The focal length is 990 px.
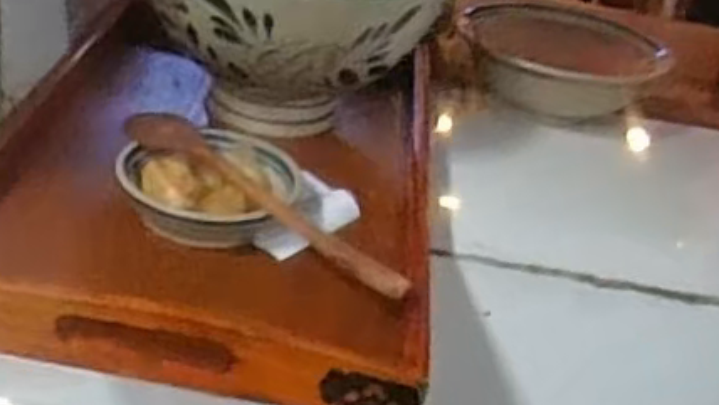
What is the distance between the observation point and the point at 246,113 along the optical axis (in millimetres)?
709

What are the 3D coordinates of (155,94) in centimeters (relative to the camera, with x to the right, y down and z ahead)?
(-15.0, -7.9, 71.2)

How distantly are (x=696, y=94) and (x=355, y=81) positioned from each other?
0.468 meters

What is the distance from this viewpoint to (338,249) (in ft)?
1.658

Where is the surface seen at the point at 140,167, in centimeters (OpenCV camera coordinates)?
(-12.9, -2.1, 56.7)

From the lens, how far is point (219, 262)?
1.809 feet

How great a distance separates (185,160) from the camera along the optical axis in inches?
22.60

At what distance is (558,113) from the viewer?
84.1 centimetres

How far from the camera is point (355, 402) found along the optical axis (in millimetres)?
455

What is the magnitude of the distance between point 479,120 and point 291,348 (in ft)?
1.373

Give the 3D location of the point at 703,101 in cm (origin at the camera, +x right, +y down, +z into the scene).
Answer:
(32.4, -9.6, 98.3)

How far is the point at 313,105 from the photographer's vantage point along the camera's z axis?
0.716 m

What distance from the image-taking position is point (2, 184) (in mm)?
543

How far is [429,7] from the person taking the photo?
636 millimetres
